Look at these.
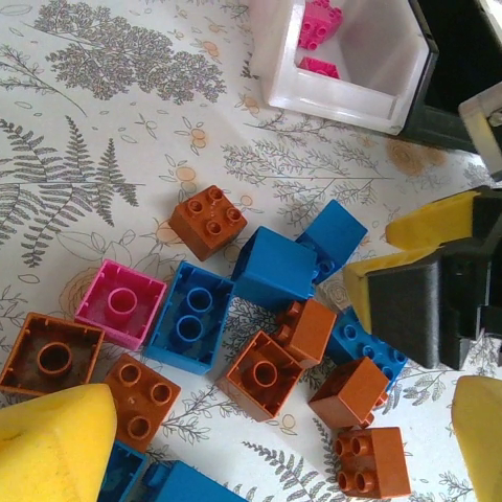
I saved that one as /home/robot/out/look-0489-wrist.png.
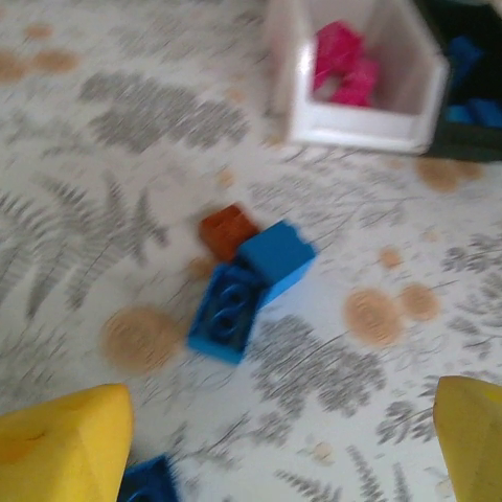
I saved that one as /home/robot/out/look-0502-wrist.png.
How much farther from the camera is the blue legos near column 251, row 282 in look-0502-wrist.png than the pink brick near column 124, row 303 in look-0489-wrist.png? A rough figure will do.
4 cm.
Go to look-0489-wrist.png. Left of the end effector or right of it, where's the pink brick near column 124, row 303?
Left.
